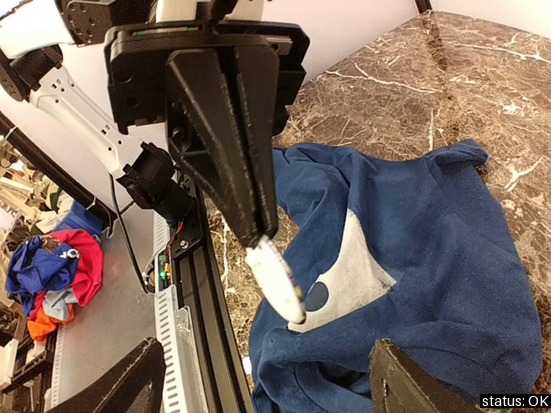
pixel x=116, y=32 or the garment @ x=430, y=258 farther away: garment @ x=430, y=258
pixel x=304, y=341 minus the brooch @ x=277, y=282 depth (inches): 3
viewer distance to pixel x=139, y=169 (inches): 16
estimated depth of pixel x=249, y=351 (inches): 11
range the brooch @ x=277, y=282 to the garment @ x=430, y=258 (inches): 7
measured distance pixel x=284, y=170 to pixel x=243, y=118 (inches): 10
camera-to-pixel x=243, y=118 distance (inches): 4
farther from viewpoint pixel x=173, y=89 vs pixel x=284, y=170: pixel x=284, y=170
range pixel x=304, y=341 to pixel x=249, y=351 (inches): 5
